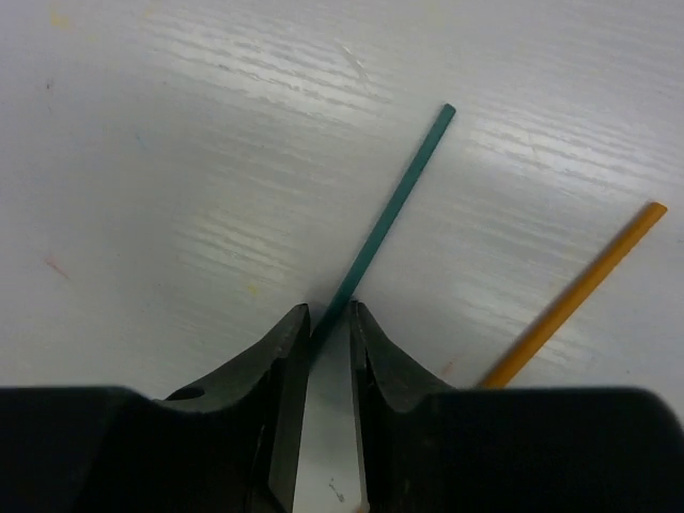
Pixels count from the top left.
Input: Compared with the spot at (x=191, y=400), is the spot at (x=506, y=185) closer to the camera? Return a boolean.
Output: false
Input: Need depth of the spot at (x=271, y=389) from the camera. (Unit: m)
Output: roughly 0.077m
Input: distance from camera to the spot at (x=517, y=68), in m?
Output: roughly 0.125m
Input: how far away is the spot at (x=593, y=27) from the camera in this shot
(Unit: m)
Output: roughly 0.120m
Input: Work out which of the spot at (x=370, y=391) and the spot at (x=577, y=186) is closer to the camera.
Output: the spot at (x=370, y=391)
